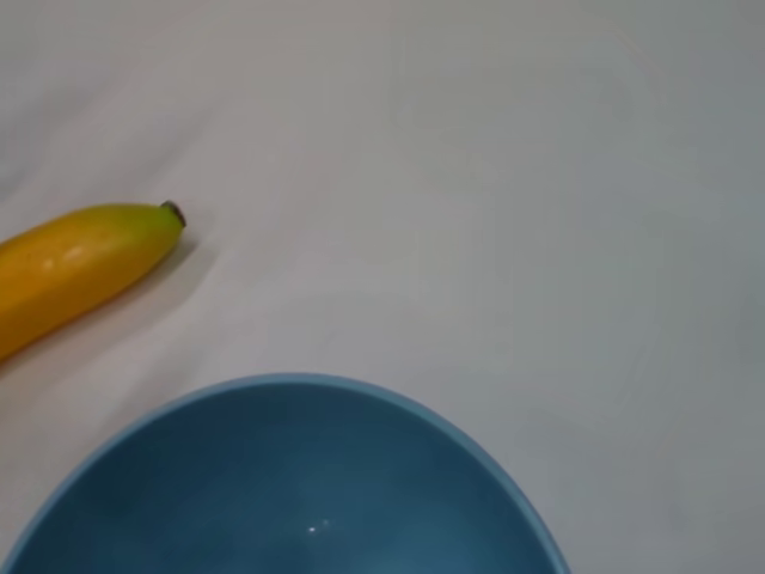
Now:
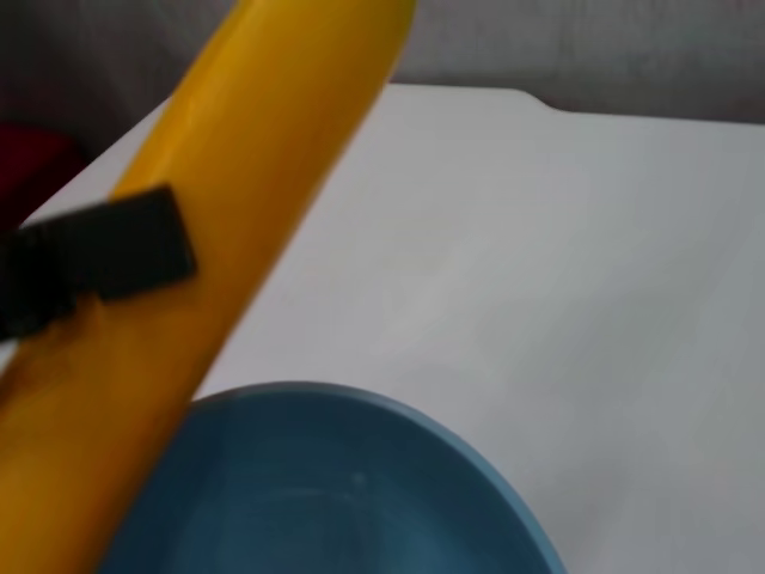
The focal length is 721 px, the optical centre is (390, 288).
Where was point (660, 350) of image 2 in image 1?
[517, 86]
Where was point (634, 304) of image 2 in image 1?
[500, 35]
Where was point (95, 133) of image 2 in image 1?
out of view
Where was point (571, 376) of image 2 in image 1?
[422, 109]
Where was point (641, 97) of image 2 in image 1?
out of view
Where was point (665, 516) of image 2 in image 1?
[489, 250]
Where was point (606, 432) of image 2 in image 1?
[447, 168]
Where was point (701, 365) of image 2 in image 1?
[555, 103]
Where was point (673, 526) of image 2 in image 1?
[495, 260]
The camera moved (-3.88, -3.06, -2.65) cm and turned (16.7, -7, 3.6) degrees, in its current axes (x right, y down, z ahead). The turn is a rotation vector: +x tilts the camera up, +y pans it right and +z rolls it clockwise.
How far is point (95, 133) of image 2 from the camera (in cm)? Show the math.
Same point in image 1: out of view, so can't triangulate
Depth by eye ≈ 106.5 cm
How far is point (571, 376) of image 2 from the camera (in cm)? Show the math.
Same point in image 1: (422, 109)
Lens distortion: small
With the camera's turn undone = (422, 109) rotated by (-16.7, 7, -3.6) degrees = (505, 318)
Parallax in x = 505 - 571 = -66 px
Pixels from centre = 505 - 390 = 115 px
Depth = (focal length * move right - pixels from centre * move ahead) / parallax = (721 * (-3.88) - 115 * (-2.65)) / (-66) = (-2797.48 - (-304.75)) / (-66) = -2492.73 / (-66) = 37.8 cm
